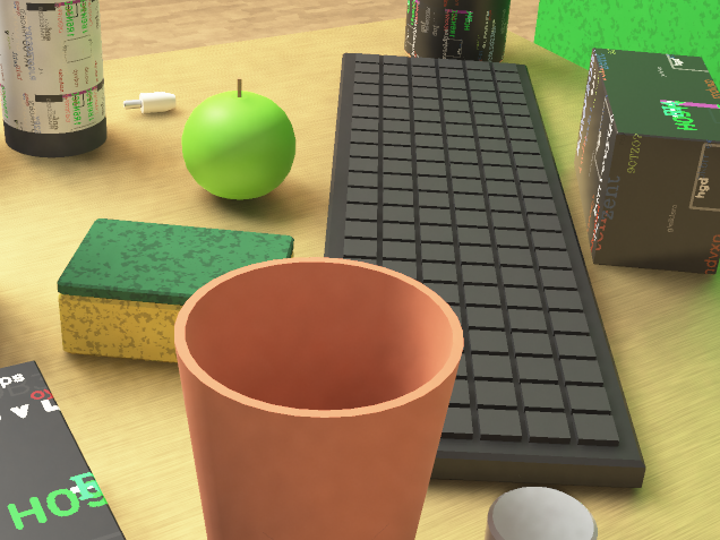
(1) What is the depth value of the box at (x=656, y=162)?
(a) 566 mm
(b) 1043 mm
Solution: (a) 566 mm
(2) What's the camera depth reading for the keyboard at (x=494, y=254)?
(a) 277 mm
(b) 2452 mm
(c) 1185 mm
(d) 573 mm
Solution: (d) 573 mm
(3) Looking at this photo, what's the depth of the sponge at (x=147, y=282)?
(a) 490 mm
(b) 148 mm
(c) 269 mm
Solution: (a) 490 mm
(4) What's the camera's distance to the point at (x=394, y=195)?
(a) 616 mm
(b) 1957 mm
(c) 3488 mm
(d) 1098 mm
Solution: (a) 616 mm
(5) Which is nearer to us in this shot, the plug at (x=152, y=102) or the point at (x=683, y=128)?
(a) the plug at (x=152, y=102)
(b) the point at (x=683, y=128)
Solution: (b) the point at (x=683, y=128)
